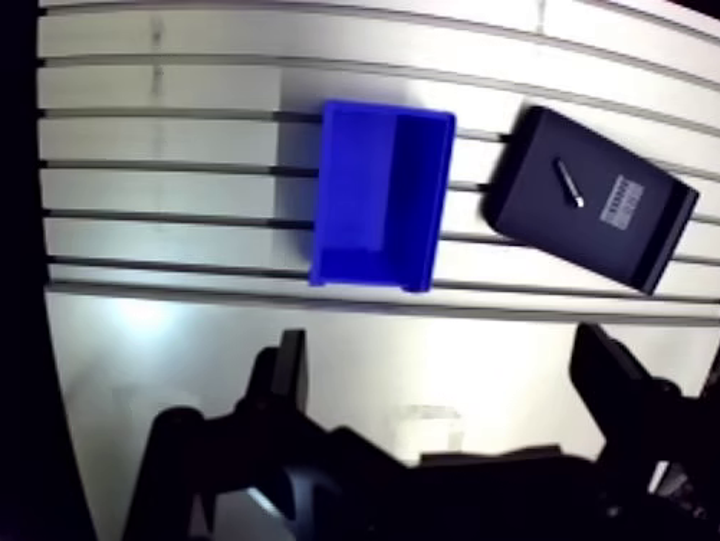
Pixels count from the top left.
Operator: dist the point at <531, 445> to the point at <489, 125>? In m, please. Roughly is fine.
Robot: 0.38
Operator: From this vantage point, how far off is the black tray at <531, 217>? In m, please. Roughly is fine.
Robot: 0.52
Operator: Range to the point at <704, 369>? In m, please. Roughly is fine.
Robot: 0.61
Operator: Give me the depth of the white label at <620, 202>. In m, please. Roughly is fine.
Robot: 0.52
Operator: For the log: distance between the blue bin at <357, 187> and the black tray at <531, 217>? In m, please. Roughly is fine.
Robot: 0.17
Operator: Identify whichever of the point at <607, 45> and the point at <531, 445> lies farther from the camera.
Robot: point at <531, 445>
Operator: From the viewpoint of this shot, is the blue bin at <357, 187> under 1 metre away? Answer yes or no.
Robot: Yes.
